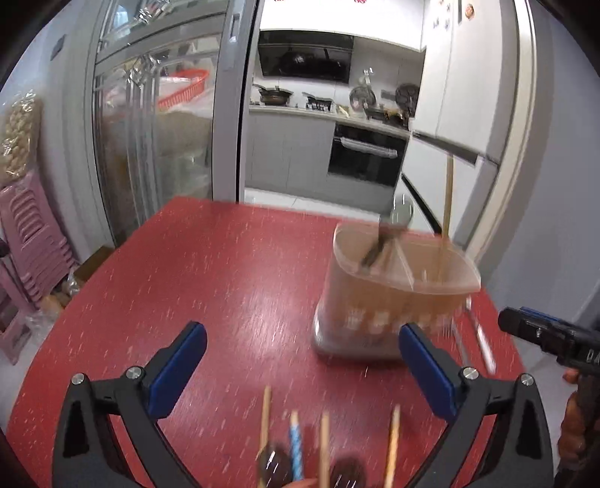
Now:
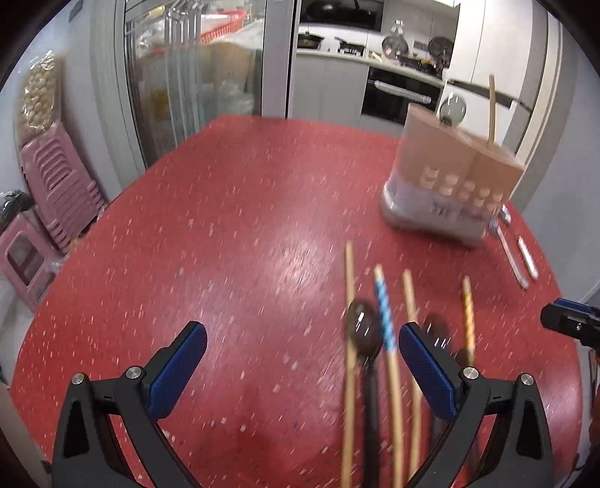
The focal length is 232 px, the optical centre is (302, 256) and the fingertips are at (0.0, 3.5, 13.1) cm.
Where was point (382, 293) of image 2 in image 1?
[295, 438]
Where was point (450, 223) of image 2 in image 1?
[385, 350]
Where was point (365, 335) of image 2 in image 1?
[274, 474]
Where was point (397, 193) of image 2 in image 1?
[324, 328]
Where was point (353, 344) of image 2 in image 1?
[263, 480]
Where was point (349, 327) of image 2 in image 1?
[261, 465]
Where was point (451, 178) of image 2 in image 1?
[382, 314]
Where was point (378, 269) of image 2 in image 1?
[294, 415]
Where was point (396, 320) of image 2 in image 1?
[308, 462]
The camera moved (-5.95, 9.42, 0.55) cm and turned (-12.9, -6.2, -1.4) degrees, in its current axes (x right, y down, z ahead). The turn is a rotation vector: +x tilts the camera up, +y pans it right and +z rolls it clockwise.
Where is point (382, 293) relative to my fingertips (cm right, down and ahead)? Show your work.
Match in image 1: (295, 438)
Lens distortion: too large to triangulate
Depth by eye: about 18.9 cm
Right of the camera: about 6.8 cm
Down from the camera: about 3.2 cm
Offset = (right, down, depth) - fingertips = (6.8, 3.2, 18.9) - (0.0, 3.5, 13.1) = (6.8, -0.3, 5.8) cm
Between the fingers? no
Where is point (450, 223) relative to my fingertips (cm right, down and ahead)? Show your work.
Match in image 1: (385, 350)
Lens distortion: too large to triangulate
Depth by eye: about 23.3 cm
Right of the camera: about 17.6 cm
Down from the camera: about -4.0 cm
Offset = (right, down, depth) - fingertips = (17.6, -4.0, 23.3) - (0.0, 3.5, 13.1) = (17.6, -7.5, 10.2) cm
Between the fingers? no
